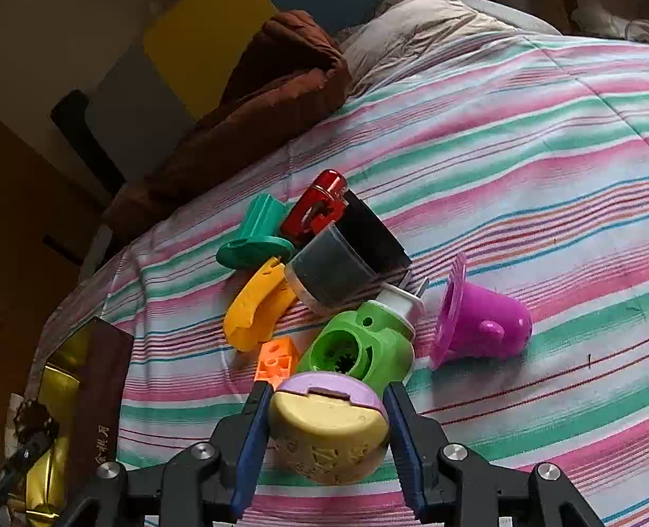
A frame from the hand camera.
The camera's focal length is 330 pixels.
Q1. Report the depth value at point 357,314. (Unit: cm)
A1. Its depth is about 16.1 cm.

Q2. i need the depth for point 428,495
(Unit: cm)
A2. It's 5.9 cm away.

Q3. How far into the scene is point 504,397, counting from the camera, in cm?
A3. 12.9 cm from the camera.

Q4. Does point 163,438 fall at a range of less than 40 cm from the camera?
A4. Yes.

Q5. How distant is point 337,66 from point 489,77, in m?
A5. About 0.163 m, straight-line.

